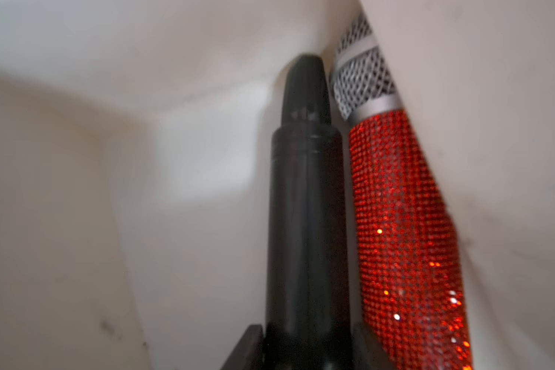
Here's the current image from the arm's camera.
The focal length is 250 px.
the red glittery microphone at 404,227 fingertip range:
5.3 centimetres
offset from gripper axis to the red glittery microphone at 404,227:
right by 3.5 centimetres and up by 3.9 centimetres
